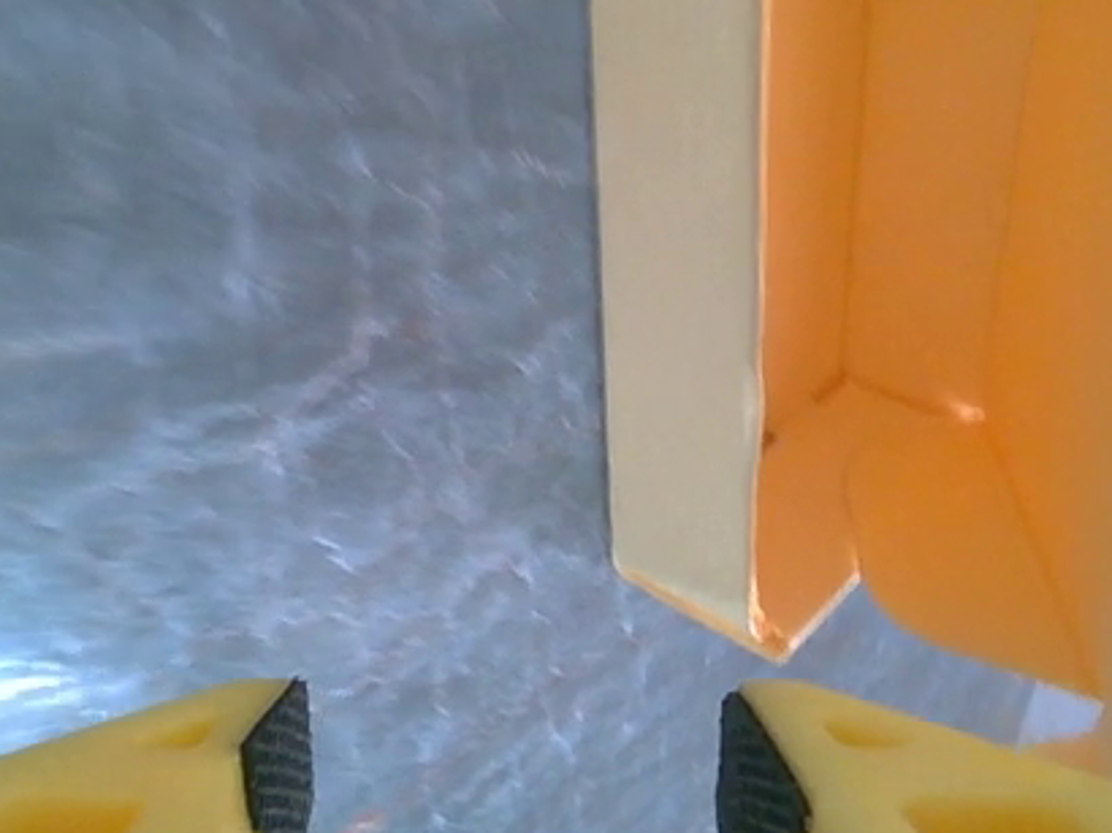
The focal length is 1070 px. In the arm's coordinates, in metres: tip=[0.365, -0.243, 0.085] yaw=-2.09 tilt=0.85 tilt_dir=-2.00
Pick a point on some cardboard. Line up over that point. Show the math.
Cardboard: pixel (977, 88)
Where the gripper would land: (100, 467)
Error right in the picture ~ 0.194 m
Error up in the picture ~ 0.027 m
Picture right, in the arm's axes = (cos(yaw), sin(yaw)) = (cos(-2.09), sin(-2.09)) = (-0.496, -0.868)
Picture up, in the arm's axes = (-sin(yaw), cos(yaw)) = (0.868, -0.496)
Move = error right * picture right + error up * picture up = 0.194 * (-0.496, -0.868) + 0.027 * (0.868, -0.496) = (-0.073, -0.182) m
New position = tip + move = (0.365, -0.243) + (-0.073, -0.182) = (0.292, -0.425) m
Length of the move = sqrt((-0.073)**2 + (-0.182)**2) = 0.196 m
Lined up already (within 0.02 m)? 0.196 >= 0.02, so no
